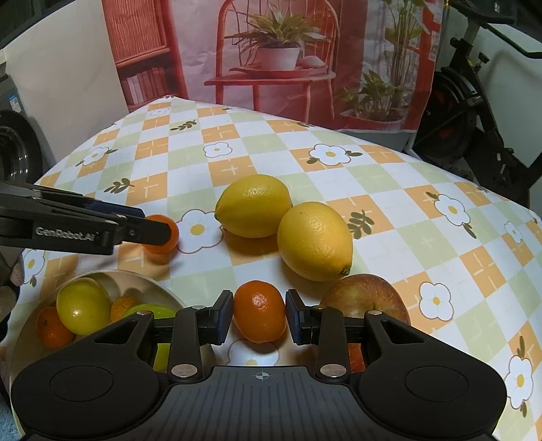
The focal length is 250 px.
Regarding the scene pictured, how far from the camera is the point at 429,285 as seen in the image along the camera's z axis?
19.0cm

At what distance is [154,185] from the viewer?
0.297m

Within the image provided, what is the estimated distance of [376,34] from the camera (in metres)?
0.626

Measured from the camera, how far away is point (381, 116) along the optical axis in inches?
35.89

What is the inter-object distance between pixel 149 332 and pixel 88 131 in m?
1.315

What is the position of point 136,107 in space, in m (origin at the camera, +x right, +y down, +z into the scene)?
(-0.413, -0.438, 0.698)

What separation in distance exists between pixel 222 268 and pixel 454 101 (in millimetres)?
1227

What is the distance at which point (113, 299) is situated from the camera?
0.184 m

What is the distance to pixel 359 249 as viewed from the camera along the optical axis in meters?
0.221

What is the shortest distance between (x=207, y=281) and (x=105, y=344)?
14.8cm

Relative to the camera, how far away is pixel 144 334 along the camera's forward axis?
0.073 meters

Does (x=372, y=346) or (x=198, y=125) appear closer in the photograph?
(x=372, y=346)

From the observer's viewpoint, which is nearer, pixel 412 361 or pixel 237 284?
pixel 412 361

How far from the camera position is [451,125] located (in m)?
0.825

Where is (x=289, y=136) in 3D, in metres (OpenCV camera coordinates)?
(0.045, -0.153, 0.361)

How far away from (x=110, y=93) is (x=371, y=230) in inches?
46.76

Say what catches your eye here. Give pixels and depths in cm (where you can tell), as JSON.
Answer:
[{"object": "apple", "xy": [362, 295], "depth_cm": 13.0}, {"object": "black exercise bike", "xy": [474, 112]}, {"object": "round cream bowl", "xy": [162, 288], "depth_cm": 17.2}]

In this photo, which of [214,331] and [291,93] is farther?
[291,93]
